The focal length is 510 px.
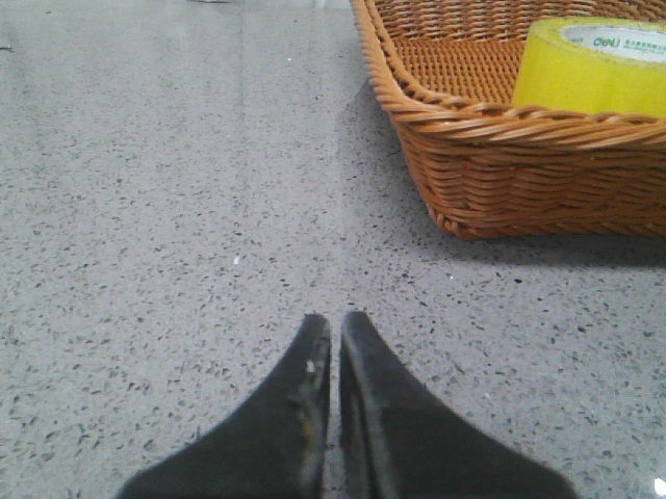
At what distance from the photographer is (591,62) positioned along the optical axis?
0.237 m

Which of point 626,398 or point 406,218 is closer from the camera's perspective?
point 626,398

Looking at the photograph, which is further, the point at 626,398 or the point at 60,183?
the point at 60,183

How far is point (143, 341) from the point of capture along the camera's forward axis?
17.2 centimetres

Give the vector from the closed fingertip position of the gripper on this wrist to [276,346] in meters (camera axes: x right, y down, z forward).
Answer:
(-0.019, 0.007, 0.056)

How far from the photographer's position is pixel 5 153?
0.277 metres

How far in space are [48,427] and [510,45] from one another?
1.402ft

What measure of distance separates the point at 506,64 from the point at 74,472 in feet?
1.246

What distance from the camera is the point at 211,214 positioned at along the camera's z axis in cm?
23.7

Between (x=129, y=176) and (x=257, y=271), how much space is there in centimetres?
10.3

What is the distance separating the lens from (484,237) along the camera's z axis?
0.223m

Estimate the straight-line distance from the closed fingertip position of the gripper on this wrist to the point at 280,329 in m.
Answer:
0.065

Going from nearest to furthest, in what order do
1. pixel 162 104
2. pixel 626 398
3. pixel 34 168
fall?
pixel 626 398
pixel 34 168
pixel 162 104

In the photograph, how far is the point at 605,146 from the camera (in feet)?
0.546

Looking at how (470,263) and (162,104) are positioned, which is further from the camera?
(162,104)

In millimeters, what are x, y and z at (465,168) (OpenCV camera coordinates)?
(49, -22, 190)

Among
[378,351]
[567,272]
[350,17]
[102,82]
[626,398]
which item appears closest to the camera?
[378,351]

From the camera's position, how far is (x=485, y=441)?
0.063 metres

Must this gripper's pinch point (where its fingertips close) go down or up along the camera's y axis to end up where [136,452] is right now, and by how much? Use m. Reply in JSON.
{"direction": "down", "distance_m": 0.028}

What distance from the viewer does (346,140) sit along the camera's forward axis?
0.306 metres

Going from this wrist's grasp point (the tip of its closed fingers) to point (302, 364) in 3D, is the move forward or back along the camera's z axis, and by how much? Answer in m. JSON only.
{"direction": "back", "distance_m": 0.030}

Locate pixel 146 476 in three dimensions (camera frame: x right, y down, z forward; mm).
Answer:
(-19, 25, 53)

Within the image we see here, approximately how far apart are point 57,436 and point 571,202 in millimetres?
192

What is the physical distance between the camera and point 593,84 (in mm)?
238

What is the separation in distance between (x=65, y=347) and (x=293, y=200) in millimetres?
118

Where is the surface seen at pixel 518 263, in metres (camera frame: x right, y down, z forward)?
(0.077, 0.014, 0.215)

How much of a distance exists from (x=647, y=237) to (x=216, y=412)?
199mm
